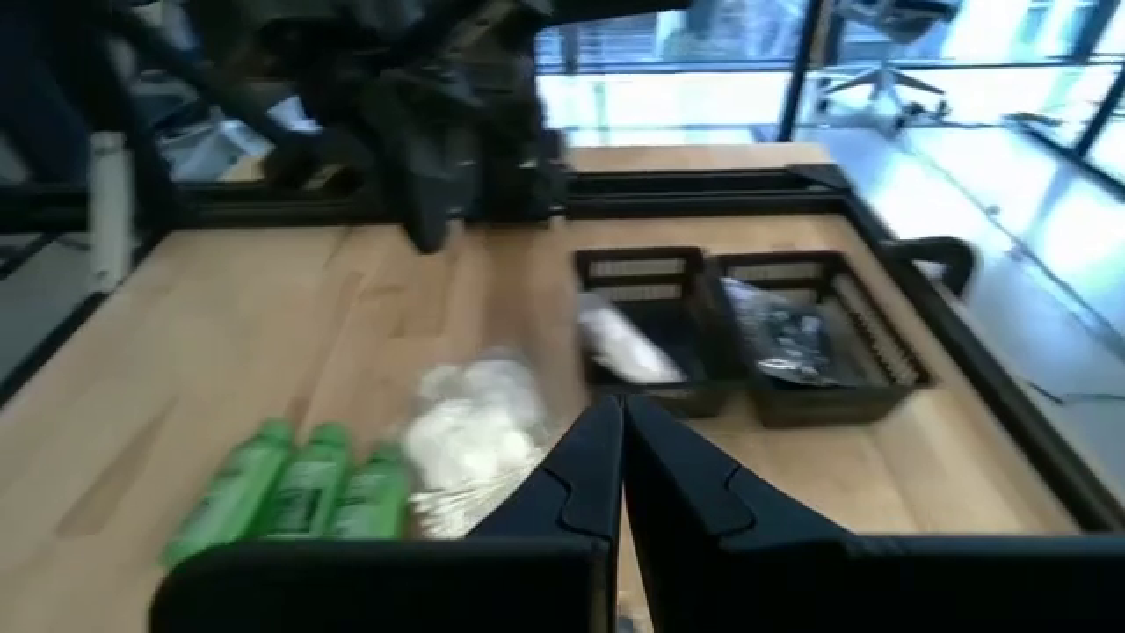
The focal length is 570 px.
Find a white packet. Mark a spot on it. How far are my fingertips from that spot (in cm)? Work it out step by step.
Where the fingertips would meet: at (630, 413), depth ≈ 10.9 cm
White packet: at (626, 343), depth ≈ 37.9 cm
Ahead = object depth - fingertip depth = 37.9 - 10.9 = 27.0 cm
Right of the fingertips ≈ 2.4 cm
Down from the fingertips ≈ 0.0 cm
Distance = √(ahead² + right² + down²) = √(27.0² + 2.4² + 0.0²) = 27.1 cm
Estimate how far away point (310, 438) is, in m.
0.367
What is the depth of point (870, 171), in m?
2.562
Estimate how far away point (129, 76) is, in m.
0.515
